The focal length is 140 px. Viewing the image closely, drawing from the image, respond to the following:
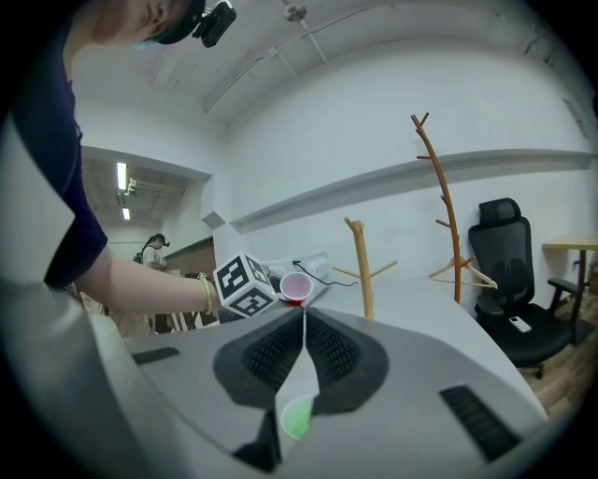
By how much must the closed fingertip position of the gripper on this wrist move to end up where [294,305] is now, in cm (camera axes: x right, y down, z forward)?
(-1.6, 9.7, 18.5)

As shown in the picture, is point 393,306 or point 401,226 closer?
point 393,306

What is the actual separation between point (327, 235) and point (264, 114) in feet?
5.515

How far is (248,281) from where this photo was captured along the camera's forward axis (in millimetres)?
185

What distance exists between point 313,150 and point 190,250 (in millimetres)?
3225

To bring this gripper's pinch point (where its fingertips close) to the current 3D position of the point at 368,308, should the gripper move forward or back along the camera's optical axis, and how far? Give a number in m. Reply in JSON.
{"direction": "forward", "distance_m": 0.169}

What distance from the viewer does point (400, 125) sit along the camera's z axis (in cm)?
73.3

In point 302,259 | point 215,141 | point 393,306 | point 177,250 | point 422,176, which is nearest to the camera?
point 393,306

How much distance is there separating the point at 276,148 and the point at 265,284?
57.63 inches

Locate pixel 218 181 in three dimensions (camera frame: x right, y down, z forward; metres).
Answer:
(-1.114, -0.723, 1.565)

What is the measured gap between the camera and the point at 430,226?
30.85 inches

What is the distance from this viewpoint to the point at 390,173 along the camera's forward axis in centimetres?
88.1

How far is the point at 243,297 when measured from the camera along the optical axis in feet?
0.605

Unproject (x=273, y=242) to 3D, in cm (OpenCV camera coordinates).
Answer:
(-32.9, 5.6, 143.2)

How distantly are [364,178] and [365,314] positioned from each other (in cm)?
95.2

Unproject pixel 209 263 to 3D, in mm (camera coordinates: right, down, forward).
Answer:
(-1661, 454, 2156)

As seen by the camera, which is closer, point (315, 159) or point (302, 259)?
point (302, 259)

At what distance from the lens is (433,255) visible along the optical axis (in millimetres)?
767

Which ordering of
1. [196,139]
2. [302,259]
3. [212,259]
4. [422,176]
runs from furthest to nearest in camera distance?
[212,259] > [196,139] > [422,176] > [302,259]

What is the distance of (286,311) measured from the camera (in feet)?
0.322

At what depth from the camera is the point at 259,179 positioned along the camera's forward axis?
1.372 meters

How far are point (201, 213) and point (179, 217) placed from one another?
208.9 cm

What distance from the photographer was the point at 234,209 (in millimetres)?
1561

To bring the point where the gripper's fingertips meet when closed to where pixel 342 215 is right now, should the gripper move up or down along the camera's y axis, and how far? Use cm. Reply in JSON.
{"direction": "up", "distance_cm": 22.7}

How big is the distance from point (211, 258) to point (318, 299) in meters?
2.161

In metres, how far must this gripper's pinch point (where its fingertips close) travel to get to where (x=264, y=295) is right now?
0.114
